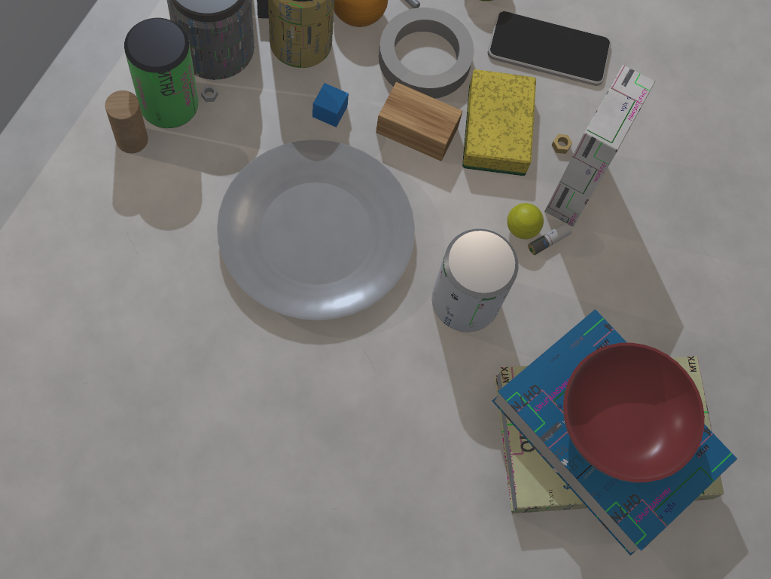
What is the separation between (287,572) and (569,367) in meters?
0.342

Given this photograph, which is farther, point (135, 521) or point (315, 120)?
point (315, 120)

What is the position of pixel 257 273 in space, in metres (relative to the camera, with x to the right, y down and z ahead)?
(-0.136, -0.017, 1.131)

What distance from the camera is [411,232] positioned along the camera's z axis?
3.787ft

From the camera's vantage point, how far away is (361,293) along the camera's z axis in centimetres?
112.9

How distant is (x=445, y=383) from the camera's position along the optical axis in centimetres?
111.6

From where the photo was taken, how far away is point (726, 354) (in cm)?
115.2

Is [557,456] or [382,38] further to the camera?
[382,38]

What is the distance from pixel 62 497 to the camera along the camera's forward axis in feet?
3.423

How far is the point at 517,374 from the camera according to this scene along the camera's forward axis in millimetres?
1093

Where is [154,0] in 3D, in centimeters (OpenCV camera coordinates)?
(-27.2, -34.0, 125.7)

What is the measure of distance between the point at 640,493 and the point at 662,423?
2.86 inches

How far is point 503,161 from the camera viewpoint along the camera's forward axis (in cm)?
118.4

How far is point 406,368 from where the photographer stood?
111.8cm

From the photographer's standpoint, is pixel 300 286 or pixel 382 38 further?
pixel 382 38

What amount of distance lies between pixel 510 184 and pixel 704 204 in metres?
0.224

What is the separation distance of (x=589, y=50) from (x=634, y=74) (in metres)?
0.221
